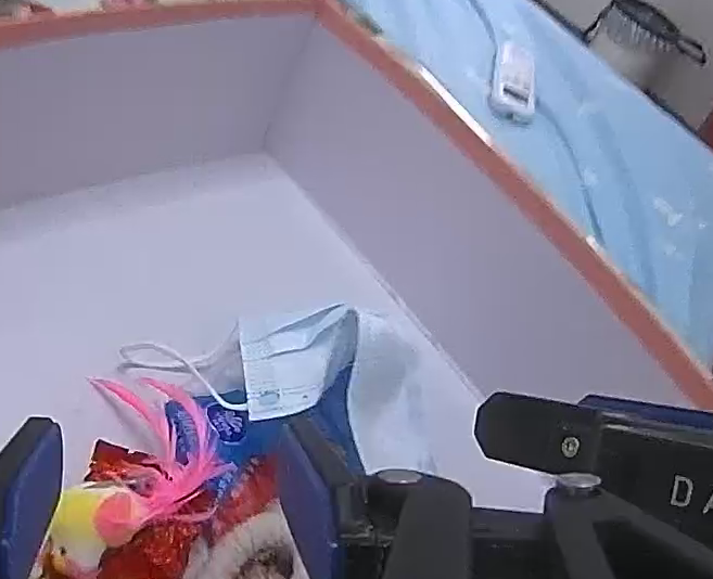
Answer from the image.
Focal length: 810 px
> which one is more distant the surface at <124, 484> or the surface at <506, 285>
The surface at <506, 285>.
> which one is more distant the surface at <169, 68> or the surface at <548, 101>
The surface at <548, 101>.
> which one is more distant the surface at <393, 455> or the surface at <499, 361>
The surface at <499, 361>.
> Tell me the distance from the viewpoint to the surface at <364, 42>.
16.9 inches.
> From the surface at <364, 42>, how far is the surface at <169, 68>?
4.2 inches.
